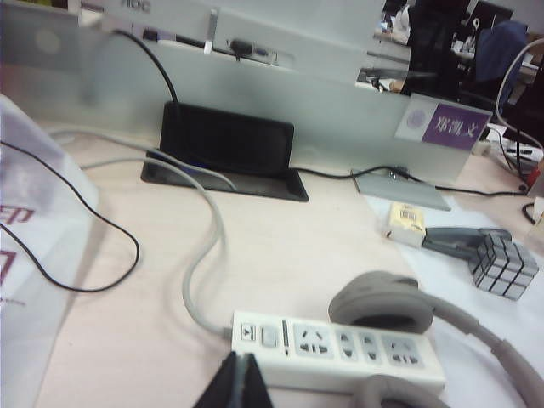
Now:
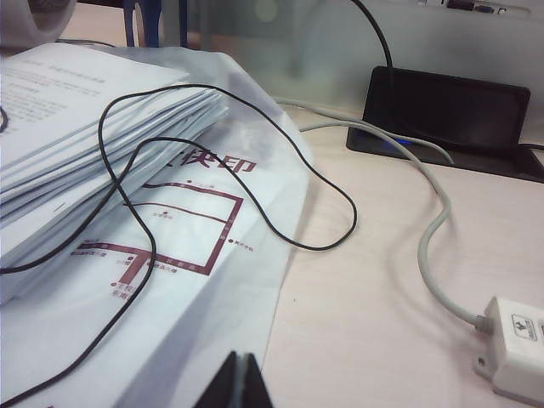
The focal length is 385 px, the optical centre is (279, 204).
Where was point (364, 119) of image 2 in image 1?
[160, 148]
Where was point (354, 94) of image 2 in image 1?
[151, 122]
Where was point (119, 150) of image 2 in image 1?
out of view
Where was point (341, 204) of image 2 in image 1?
[125, 241]
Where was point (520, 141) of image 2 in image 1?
[290, 165]
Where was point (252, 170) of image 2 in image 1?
[29, 219]
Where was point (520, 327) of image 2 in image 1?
[245, 333]
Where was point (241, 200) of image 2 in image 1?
[14, 254]
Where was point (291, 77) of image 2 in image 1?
[85, 106]
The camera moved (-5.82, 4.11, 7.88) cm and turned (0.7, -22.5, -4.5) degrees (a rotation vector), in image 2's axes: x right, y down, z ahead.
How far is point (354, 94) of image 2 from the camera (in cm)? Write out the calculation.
Same point in image 1: (151, 122)
Lens distortion: small
Without the rotation = (151, 122) rotated by (-0.7, 22.5, 4.5) degrees = (313, 127)
Shift in x = 313 - 354 = -41 px
Pixels from centre = 313 - 279 = 34 px
Depth = (focal length * move right - pixels from centre * move ahead) / shift = (385 * (-5.82) - 34 * 7.88) / (-41) = (-2240.7 - 267.92) / (-41) = -2508.62 / (-41) = 61.2 cm
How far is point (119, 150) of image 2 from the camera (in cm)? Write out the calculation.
Same point in image 1: out of view, so can't triangulate
Estimated depth: about 30.9 cm
